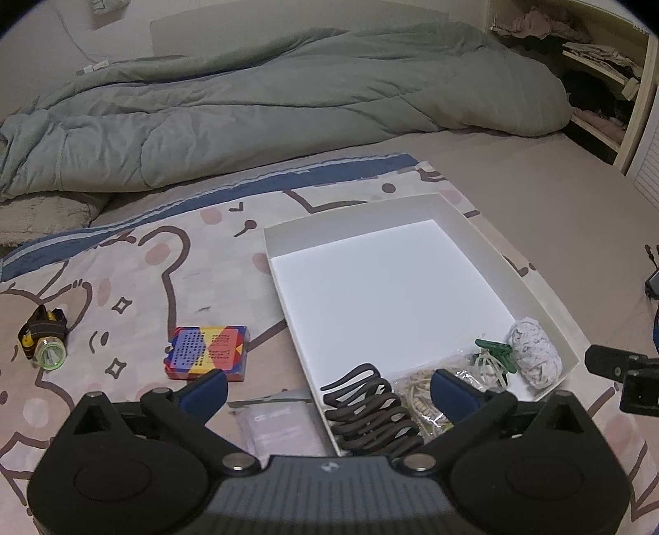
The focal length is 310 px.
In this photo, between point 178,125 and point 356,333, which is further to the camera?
point 178,125

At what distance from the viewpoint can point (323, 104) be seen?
589 mm

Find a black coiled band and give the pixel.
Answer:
(371,412)

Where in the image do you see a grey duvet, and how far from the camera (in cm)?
(288, 111), 57.6 cm

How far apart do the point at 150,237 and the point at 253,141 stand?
298 mm

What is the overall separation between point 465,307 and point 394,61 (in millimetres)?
783

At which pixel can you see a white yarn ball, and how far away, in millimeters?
[533,356], 272 millimeters

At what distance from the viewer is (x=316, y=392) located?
258mm

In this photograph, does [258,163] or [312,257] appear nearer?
[312,257]

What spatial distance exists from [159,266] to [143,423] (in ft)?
1.236

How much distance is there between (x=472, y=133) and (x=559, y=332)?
0.711 metres

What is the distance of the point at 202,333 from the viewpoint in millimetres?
326

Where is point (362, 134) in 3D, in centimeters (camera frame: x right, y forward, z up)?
(7.9, 63.6, 38.5)

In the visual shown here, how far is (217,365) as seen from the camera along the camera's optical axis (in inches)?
11.82

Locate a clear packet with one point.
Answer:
(280,428)

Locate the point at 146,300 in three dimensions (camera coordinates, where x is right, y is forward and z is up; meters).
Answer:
(-0.249, 0.369, 0.000)

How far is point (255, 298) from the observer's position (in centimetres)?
37.3

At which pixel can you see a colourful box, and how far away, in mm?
(208,354), 308 mm

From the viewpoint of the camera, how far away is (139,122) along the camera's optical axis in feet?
1.658

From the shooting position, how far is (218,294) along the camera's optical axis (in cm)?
37.6

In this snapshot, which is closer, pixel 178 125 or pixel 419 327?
pixel 419 327

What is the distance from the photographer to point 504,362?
286 mm

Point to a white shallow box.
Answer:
[272, 247]
